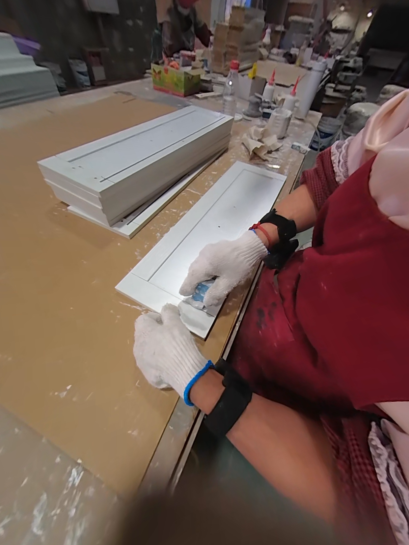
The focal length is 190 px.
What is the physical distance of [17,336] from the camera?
289 millimetres

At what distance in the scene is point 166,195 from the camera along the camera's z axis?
518 millimetres

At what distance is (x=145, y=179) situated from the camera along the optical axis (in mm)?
448

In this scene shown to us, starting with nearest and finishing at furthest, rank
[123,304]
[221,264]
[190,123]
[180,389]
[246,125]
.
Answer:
[180,389]
[221,264]
[123,304]
[190,123]
[246,125]

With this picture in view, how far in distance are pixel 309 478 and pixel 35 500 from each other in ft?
0.911

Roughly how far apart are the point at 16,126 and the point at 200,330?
1222mm

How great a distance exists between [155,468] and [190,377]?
0.126 meters

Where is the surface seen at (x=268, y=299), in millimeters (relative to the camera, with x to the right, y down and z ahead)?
(101, 43, 304)

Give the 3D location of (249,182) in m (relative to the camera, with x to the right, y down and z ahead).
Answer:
(0.142, -0.282, 0.595)

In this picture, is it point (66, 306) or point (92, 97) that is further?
point (92, 97)

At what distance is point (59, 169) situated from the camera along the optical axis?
38.7 cm

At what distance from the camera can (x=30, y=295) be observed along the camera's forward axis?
327mm

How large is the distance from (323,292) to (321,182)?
0.203 metres

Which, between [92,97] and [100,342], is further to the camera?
[92,97]

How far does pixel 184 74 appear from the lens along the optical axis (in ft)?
3.543

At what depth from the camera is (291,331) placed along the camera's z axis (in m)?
0.263

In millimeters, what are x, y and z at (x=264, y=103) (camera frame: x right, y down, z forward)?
(304, -866, 957)

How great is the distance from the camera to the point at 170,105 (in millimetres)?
1156

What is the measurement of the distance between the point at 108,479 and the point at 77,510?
0.114ft

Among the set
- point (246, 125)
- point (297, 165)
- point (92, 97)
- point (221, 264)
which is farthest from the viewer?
point (92, 97)

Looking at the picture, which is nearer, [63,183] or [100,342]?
[100,342]

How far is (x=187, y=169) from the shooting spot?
0.589 metres

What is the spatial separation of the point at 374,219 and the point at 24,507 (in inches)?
16.81
